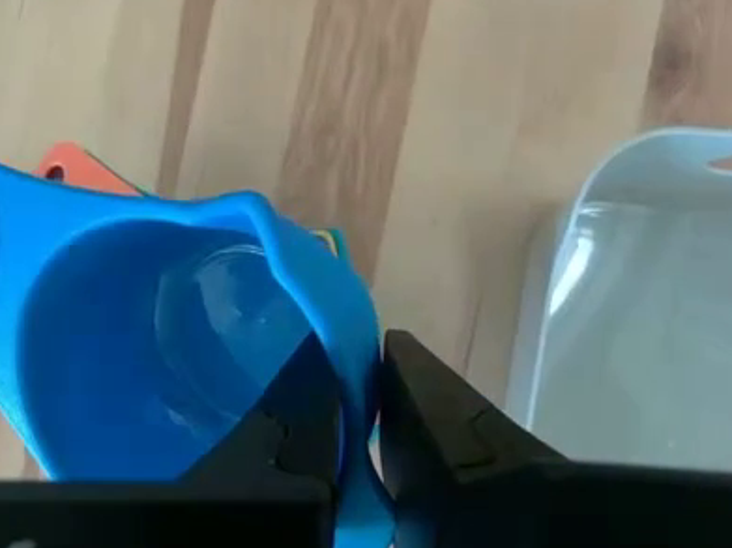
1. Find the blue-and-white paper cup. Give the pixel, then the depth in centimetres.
no blue-and-white paper cup in this image
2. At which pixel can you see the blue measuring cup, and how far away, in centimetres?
(128, 346), 12.5cm
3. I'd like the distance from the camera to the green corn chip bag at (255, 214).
no green corn chip bag visible
